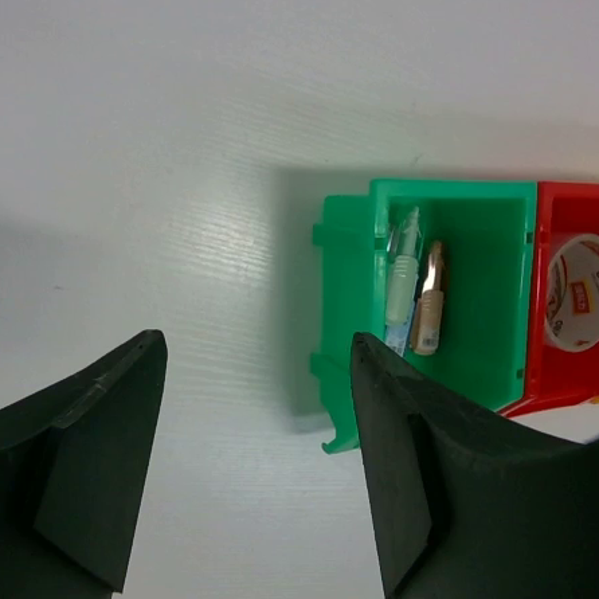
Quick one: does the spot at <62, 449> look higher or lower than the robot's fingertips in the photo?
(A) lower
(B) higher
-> (A)
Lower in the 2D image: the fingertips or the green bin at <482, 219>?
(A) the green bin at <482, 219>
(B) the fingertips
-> (B)
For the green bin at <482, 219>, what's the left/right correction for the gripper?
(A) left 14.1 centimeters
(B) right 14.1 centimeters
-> (B)
